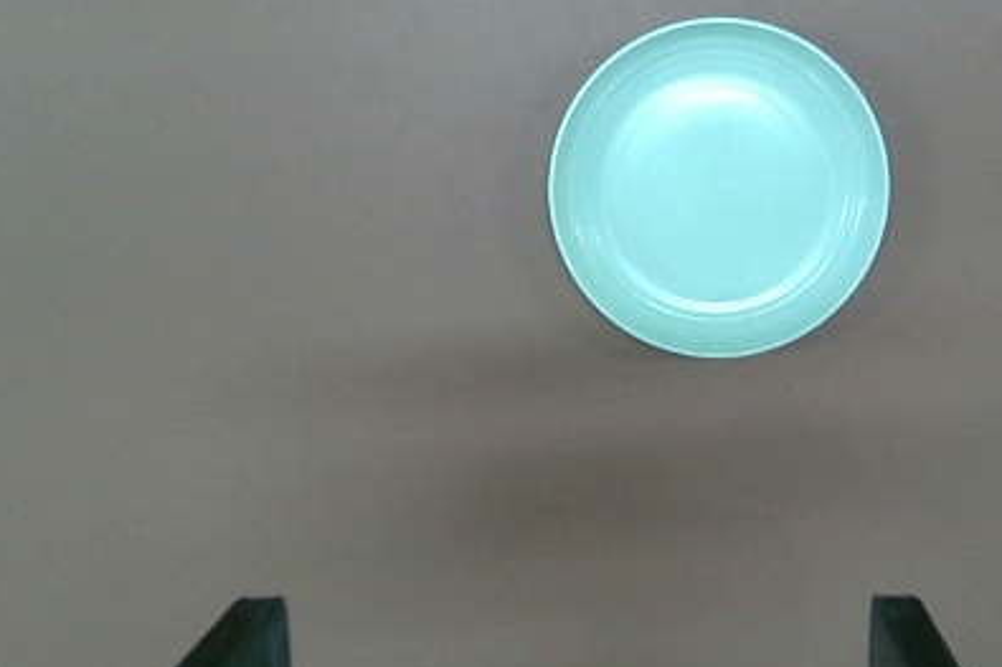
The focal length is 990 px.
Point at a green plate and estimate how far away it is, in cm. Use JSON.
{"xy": [719, 183], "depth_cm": 59.0}
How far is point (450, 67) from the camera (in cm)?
58.1
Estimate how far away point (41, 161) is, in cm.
58.4
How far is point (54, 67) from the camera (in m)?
0.577
